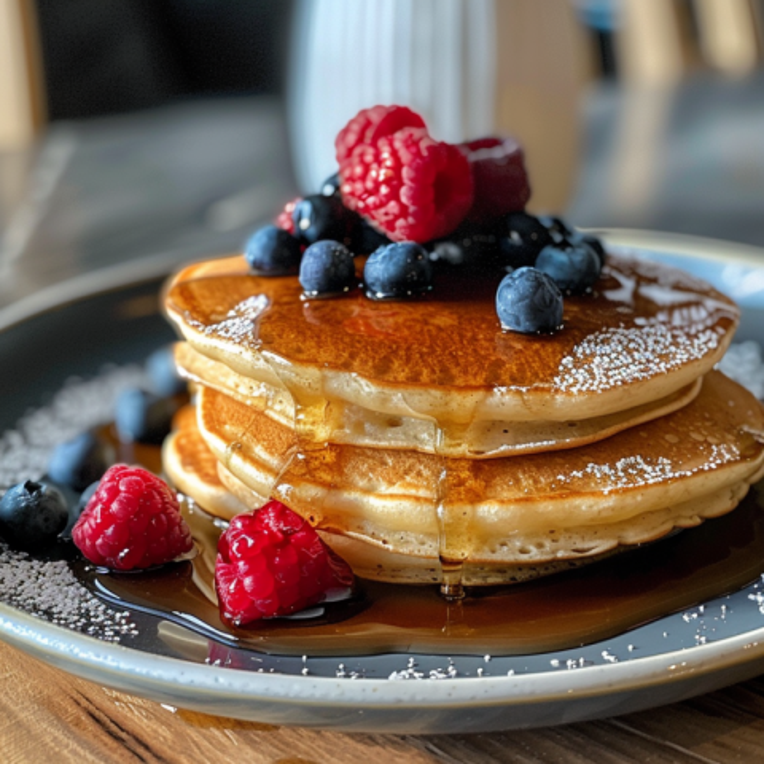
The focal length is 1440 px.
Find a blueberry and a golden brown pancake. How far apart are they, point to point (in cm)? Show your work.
Blueberry: at (398, 271), depth ≈ 28.5 cm
Golden brown pancake: at (457, 346), depth ≈ 27.1 cm
Difference in the image plane ≈ 1.9 cm
Depth difference = 28.5 − 27.1 = 1.4 cm
Distance = √(difference in the image plane² + depth difference²) = √(1.9² + 1.4²) = 2.4 cm
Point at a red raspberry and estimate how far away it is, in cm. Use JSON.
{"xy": [274, 565], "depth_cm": 25.3}
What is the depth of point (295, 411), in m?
0.27
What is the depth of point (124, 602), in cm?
25.5
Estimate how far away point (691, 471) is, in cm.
26.9
